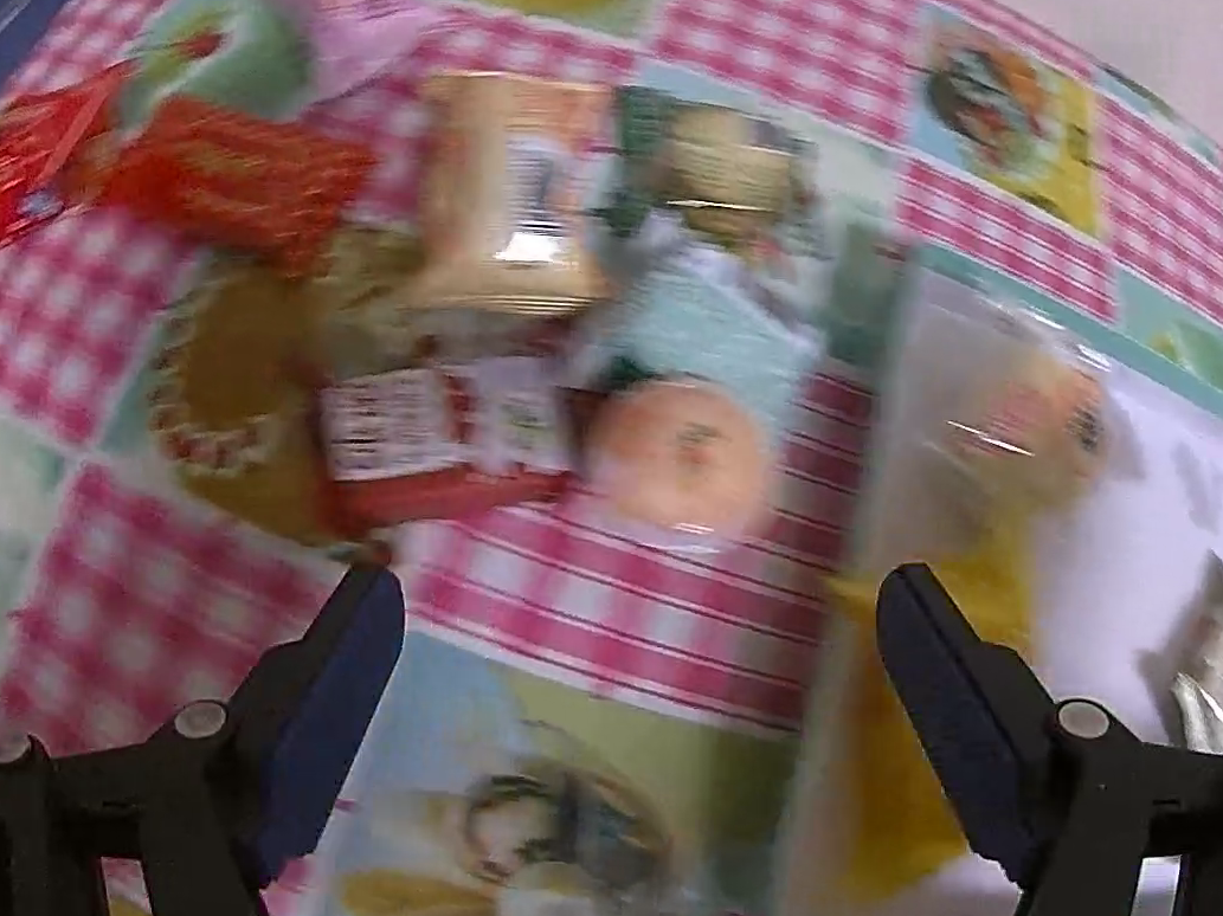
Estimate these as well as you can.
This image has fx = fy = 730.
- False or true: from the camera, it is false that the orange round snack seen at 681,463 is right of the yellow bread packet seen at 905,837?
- True.
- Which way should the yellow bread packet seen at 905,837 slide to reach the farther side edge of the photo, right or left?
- Left.
